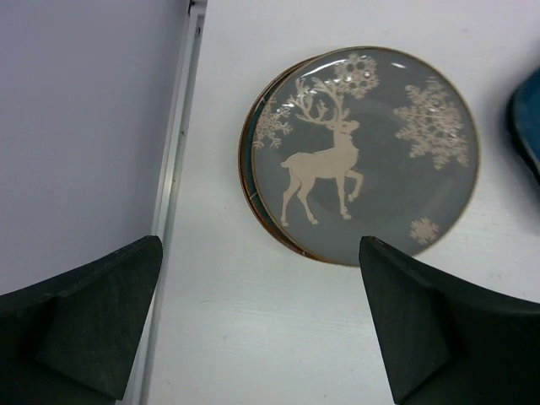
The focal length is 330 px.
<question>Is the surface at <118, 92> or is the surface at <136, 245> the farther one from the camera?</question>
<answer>That's the surface at <118, 92>.</answer>
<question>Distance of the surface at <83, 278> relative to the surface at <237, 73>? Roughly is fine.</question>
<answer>Looks like 36cm.</answer>
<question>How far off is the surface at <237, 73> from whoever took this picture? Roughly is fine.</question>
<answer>Roughly 40cm.</answer>
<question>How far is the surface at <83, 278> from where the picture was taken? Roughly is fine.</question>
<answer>Approximately 9cm.</answer>
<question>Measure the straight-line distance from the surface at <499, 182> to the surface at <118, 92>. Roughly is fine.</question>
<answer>About 42cm, straight-line.</answer>
